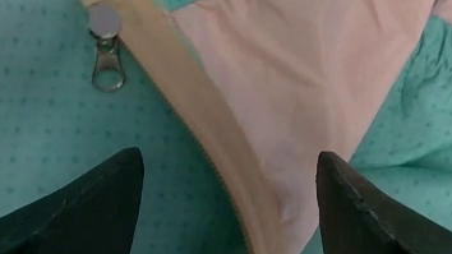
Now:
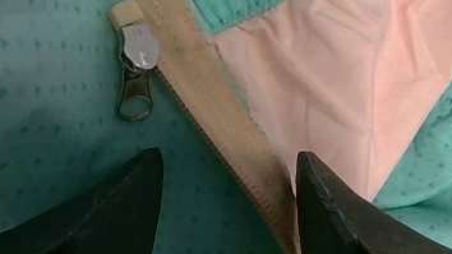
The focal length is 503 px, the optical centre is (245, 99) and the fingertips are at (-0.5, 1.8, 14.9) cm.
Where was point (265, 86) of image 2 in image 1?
[224, 52]
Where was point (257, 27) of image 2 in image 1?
[212, 2]
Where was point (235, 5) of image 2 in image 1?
out of view
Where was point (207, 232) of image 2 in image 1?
[176, 178]
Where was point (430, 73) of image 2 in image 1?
[395, 33]
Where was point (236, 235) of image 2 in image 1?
[203, 179]
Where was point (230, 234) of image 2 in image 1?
[197, 178]
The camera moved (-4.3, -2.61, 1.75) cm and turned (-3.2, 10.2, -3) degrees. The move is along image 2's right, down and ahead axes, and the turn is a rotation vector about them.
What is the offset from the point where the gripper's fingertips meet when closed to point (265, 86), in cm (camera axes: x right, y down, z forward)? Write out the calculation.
In image 1: (224, 52)
Lens distortion: small
Without the rotation = (224, 52) rotated by (3.2, -10.2, 3) degrees = (136, 19)
Disparity in x = 136 - 265 = -129 px
Pixels from centre = 136 - 245 = -109 px
Depth = (focal length · move right - pixels from centre · move ahead) / disparity = (503 · (-4.3) - (-109) · 1.75) / (-129) = (-2162.9 - (-190.75)) / (-129) = -1972.15 / (-129) = 15.3 cm
Right of the camera = (x - centre x) · depth / focal length = (265 - 245) · 15.3 / 503 = 0.6 cm
Down from the camera = (y - centre y) · depth / focal length = (86 - 99) · 15.3 / 503 = -0.4 cm
Offset = (right, down, depth) - fingertips = (0.6, -0.4, 15.3) - (-0.5, 1.8, 14.9) = (1.1, -2.2, 0.4) cm
Would the fingertips close on that exact spot? no
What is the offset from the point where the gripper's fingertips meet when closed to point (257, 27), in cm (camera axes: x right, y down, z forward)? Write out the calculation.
In image 1: (212, 2)
Lens distortion: small
Without the rotation = (212, 2) rotated by (3.2, -10.2, 3) degrees = (125, -35)
Disparity in x = 125 - 257 = -132 px
Pixels from centre = 125 - 245 = -120 px
Depth = (focal length · move right - pixels from centre · move ahead) / disparity = (503 · (-4.3) - (-120) · 1.75) / (-132) = (-2162.9 - (-210)) / (-132) = -1952.9 / (-132) = 14.8 cm
Right of the camera = (x - centre x) · depth / focal length = (257 - 245) · 14.8 / 503 = 0.4 cm
Down from the camera = (y - centre y) · depth / focal length = (27 - 99) · 14.8 / 503 = -2.1 cm
Offset = (right, down, depth) - fingertips = (0.4, -2.1, 14.8) - (-0.5, 1.8, 14.9) = (0.9, -3.9, -0.1) cm
Would the fingertips close on that exact spot? no
